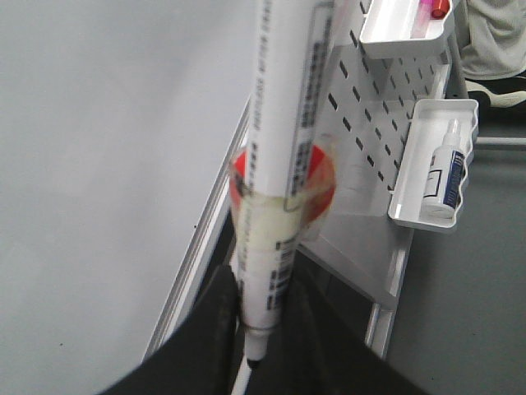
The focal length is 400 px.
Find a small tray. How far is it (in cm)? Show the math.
Position in the image: (407, 217)
Opposite edges: (403, 154), (467, 169)
Size in the image = √((467 - 403)² + (169 - 154)²) = 66 px
True size ≈ 8.8 cm
Depth = focal length · true size / size in the image = 400 · 8.8 / 66 = 53.3 cm
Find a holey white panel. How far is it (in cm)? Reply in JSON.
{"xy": [370, 123], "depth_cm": 48.9}
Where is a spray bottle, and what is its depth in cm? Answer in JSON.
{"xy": [445, 176], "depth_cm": 53.1}
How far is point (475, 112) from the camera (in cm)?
57.8
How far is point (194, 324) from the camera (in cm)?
8.1
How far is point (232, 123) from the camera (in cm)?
27.9
